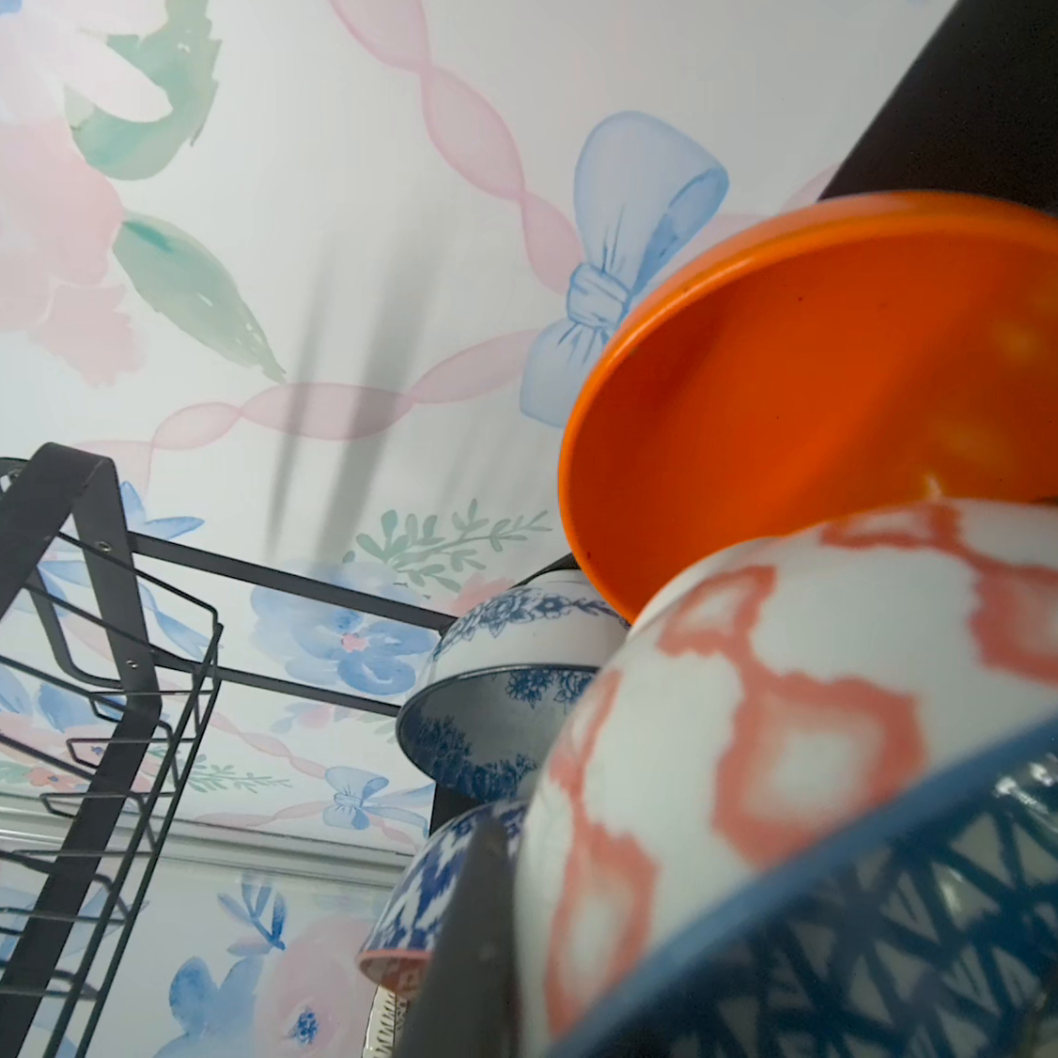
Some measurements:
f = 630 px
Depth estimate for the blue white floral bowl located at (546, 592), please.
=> Around 0.197 m
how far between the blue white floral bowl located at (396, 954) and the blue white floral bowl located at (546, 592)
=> Around 0.094 m
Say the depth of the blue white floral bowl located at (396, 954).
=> Around 0.149 m
